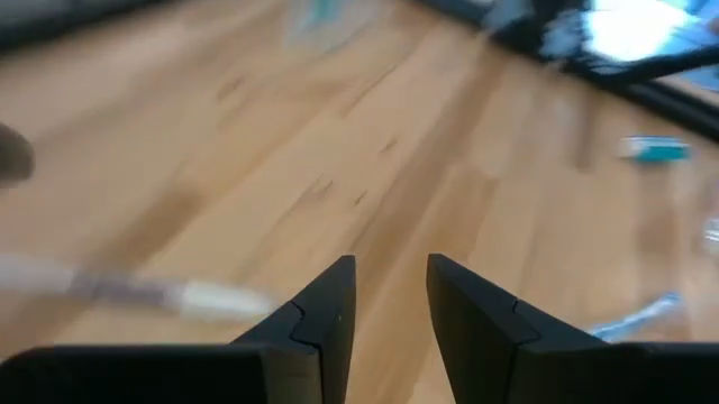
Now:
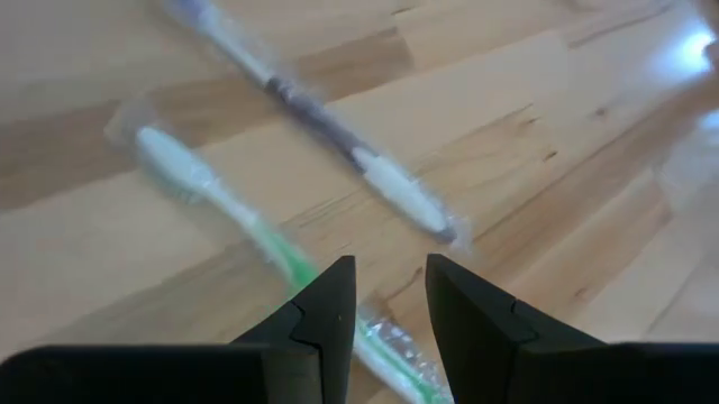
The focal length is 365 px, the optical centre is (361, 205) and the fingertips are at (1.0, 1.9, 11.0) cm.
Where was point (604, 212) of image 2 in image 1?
[431, 212]
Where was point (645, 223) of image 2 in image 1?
[474, 201]
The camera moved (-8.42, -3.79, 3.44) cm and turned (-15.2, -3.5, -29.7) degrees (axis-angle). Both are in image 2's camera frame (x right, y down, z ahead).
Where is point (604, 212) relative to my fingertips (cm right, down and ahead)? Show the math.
Same point in image 1: (431, 212)
Lens distortion: small
With the camera's turn undone = (431, 212) rotated by (15.2, 3.5, 29.7) degrees = (467, 159)
Parallax in x = 467 - 604 = -137 px
Pixels from centre = 467 - 361 = 106 px
Depth = (focal length × move right - pixels from centre × move ahead) / parallax = (365 × (-8.42) - 106 × 3.44) / (-137) = (-3073.3 - 364.64) / (-137) = -3437.94 / (-137) = 25.1 cm
Right of the camera ≈ 16.9 cm
Down from the camera ≈ 0.5 cm
From the fingertips = (right, down, depth) - fingertips = (16.9, 0.5, 25.1) - (1.0, 1.9, 11.0) = (15.9, -1.4, 14.1) cm
Is that point where the fingertips would close? no
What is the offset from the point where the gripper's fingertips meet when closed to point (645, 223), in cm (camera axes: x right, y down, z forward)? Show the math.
Same point in image 1: (474, 201)
Lens distortion: small
With the camera's turn undone = (474, 201) rotated by (15.2, 3.5, 29.7) degrees = (512, 171)
Parallax in x = 512 - 645 = -133 px
Pixels from centre = 512 - 361 = 151 px
Depth = (focal length × move right - pixels from centre × move ahead) / parallax = (365 × (-8.42) - 151 × 3.44) / (-133) = (-3073.3 - 519.44) / (-133) = -3592.74 / (-133) = 27.0 cm
Right of the camera ≈ 21.3 cm
Down from the camera ≈ 1.4 cm
From the fingertips = (right, down, depth) - fingertips = (21.3, 1.4, 27.0) - (1.0, 1.9, 11.0) = (20.3, -0.5, 16.0) cm
Is that point where the fingertips would close? no
